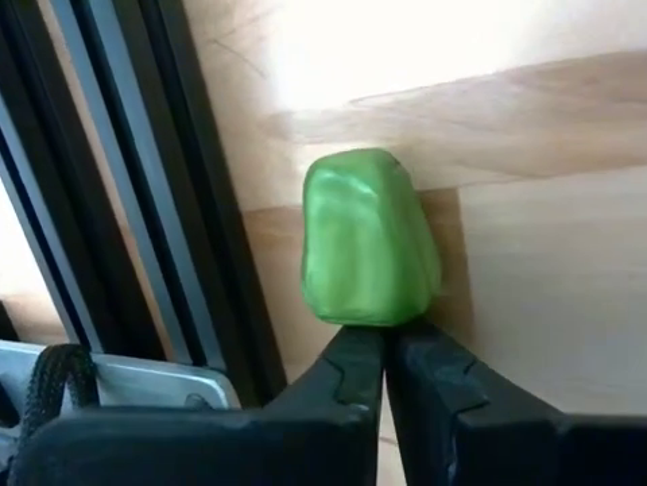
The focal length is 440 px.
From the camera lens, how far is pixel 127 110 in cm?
11.8

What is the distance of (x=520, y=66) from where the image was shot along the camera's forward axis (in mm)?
84

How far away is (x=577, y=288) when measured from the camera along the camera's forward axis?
9.3cm

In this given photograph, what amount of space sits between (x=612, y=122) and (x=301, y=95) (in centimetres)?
6.8

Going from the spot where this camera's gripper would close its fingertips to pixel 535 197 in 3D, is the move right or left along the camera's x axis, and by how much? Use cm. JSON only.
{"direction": "right", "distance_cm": 3.3}

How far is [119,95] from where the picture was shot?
0.124 meters

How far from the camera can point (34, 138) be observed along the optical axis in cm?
15.1

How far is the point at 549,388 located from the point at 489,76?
0.074 metres

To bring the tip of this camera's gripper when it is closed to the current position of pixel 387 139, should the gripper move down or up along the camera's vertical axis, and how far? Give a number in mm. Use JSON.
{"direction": "up", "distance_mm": 44}

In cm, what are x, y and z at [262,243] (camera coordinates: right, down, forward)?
(-1.9, 0.0, 13.5)

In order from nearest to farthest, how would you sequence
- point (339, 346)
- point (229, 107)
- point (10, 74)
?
point (339, 346)
point (229, 107)
point (10, 74)

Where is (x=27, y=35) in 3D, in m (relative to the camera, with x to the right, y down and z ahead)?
(-0.095, -0.067, 0.141)

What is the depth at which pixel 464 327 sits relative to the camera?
11.0cm

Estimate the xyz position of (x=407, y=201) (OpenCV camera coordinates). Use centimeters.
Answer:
(1.7, -0.8, 9.0)

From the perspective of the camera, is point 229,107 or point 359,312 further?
point 229,107

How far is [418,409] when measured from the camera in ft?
0.209

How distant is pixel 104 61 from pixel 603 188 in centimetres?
12.8

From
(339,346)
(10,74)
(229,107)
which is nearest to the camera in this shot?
(339,346)

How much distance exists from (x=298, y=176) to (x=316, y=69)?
0.091 ft

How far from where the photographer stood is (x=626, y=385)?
95 millimetres

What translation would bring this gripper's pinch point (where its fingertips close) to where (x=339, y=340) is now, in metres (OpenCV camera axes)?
(-0.009, -0.001, -0.025)

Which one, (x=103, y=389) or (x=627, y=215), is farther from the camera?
(x=103, y=389)

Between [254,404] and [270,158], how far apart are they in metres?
0.080

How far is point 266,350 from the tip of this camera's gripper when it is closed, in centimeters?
4.9

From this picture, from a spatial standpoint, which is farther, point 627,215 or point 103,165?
point 103,165

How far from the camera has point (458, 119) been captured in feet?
0.305

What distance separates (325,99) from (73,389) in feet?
0.411
